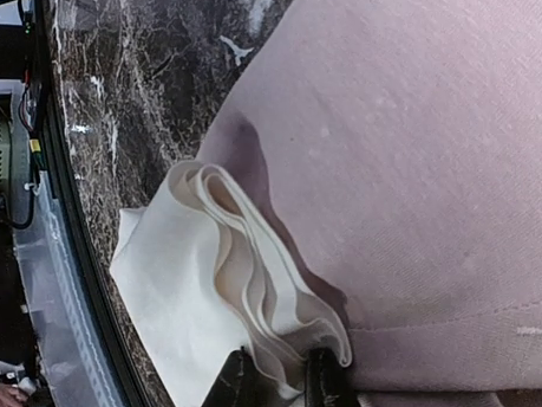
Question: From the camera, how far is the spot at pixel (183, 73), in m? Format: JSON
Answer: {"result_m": 0.140}

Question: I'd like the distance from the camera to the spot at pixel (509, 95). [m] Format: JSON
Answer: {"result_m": 0.060}

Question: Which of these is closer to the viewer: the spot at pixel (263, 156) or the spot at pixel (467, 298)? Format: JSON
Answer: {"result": "spot at pixel (467, 298)"}

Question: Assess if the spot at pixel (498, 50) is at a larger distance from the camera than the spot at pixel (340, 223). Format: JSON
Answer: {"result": false}

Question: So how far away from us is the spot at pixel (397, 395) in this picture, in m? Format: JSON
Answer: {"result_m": 0.081}

